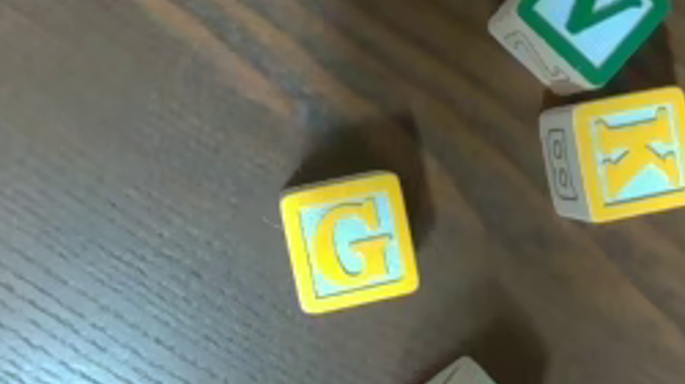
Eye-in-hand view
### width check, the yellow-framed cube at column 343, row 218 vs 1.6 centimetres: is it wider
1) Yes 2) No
1

